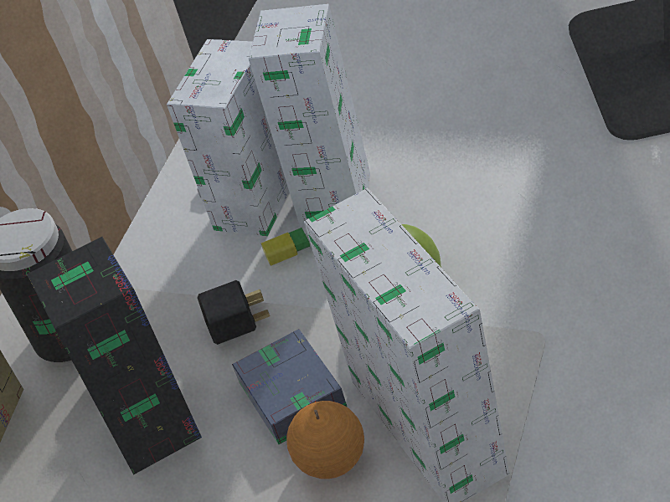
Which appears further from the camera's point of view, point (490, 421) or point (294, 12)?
point (294, 12)

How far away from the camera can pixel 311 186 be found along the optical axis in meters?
1.268

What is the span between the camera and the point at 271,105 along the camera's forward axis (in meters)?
1.197

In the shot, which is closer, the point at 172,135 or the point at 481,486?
the point at 481,486

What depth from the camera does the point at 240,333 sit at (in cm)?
121.3

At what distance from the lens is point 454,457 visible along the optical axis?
100.1 centimetres

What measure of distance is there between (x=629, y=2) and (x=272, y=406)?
65.1 centimetres

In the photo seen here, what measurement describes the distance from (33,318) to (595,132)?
59.0 cm

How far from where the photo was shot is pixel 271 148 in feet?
4.257

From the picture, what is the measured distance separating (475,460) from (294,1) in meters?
0.765

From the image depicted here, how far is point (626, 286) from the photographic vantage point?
46.13 inches

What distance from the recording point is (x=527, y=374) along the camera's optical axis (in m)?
1.122

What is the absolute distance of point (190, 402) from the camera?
117.6cm

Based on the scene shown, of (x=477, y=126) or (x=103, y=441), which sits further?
(x=477, y=126)

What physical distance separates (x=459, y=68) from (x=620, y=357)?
451mm

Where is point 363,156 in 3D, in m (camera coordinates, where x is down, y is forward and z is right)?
(-0.096, 1.317, 0.029)

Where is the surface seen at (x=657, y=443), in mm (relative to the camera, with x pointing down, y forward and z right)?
(156, 1050, 262)
